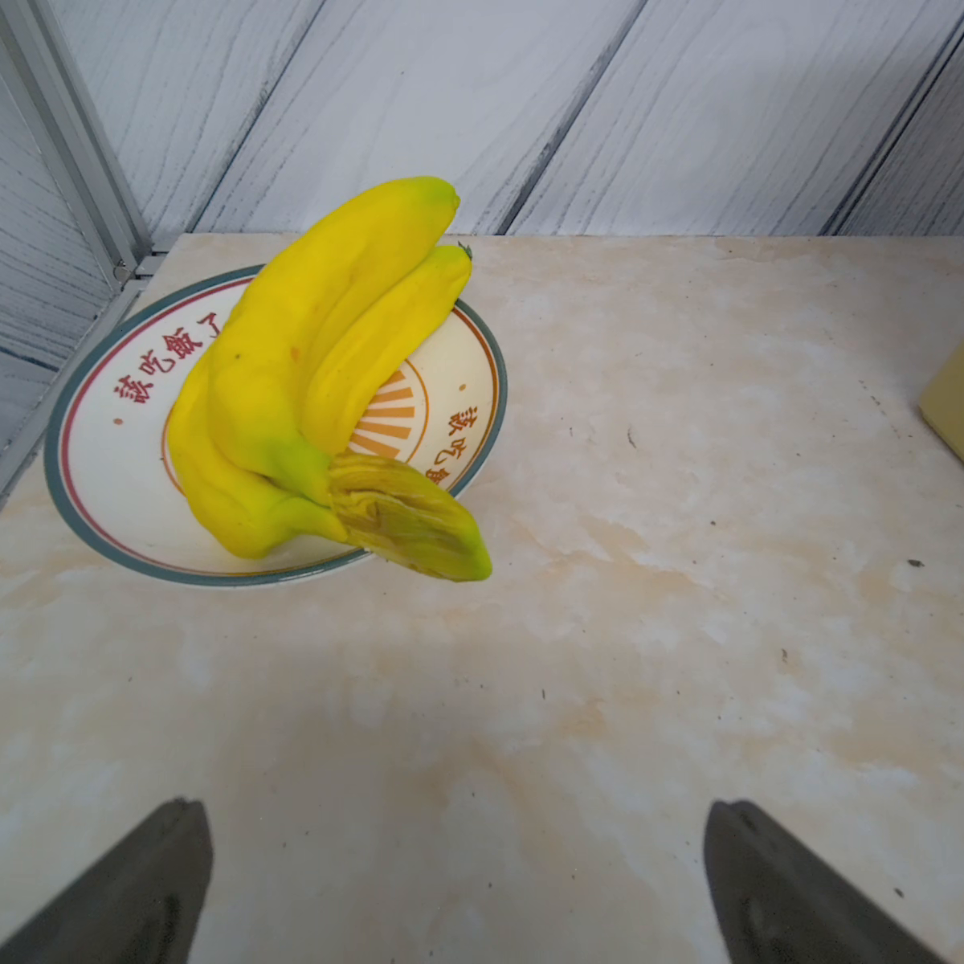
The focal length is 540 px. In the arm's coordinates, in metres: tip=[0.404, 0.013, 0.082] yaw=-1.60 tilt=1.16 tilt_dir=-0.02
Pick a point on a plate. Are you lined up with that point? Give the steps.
Plate: pixel (429, 423)
Where the gripper would land if lowered vertically: (443, 882)
Error right in the image ≈ -0.005 m
Error up in the image ≈ 0.164 m
Image right, in the arm's axes = (cos(yaw), sin(yaw)) = (cos(-1.60), sin(-1.60)) = (-0.029, -1.000)
Image up, in the arm's axes = (-sin(yaw), cos(yaw)) = (1.000, -0.029)
Move = error right × image right + error up × image up = -0.005 × (-0.029, -1.000) + 0.164 × (1.000, -0.029) = (0.164, 0.000) m
Goal = tip + move = (0.404, 0.013) + (0.164, 0.000) = (0.568, 0.013) m
Length of the move = √(0.164² + 0.000²) = 0.164 m
Lined up (within 0.02 m)? 0.164 ≥ 0.02, so no
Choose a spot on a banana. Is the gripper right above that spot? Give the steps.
Banana: pixel (397, 323)
Where the gripper would land if lowered vertically: (443, 882)
Error right in the image ≈ -0.020 m
Error up in the image ≈ 0.194 m
Image right, in the arm's axes = (cos(yaw), sin(yaw)) = (cos(-1.60), sin(-1.60)) = (-0.029, -1.000)
Image up, in the arm's axes = (-sin(yaw), cos(yaw)) = (1.000, -0.029)
Move = error right × image right + error up × image up = -0.020 × (-0.029, -1.000) + 0.194 × (1.000, -0.029) = (0.195, 0.014) m
Goal = tip + move = (0.404, 0.013) + (0.195, 0.014) = (0.599, 0.027) m
Length of the move = √(0.195² + 0.014²) = 0.196 m
Lined up (within 0.02 m)? 0.196 ≥ 0.02, so no
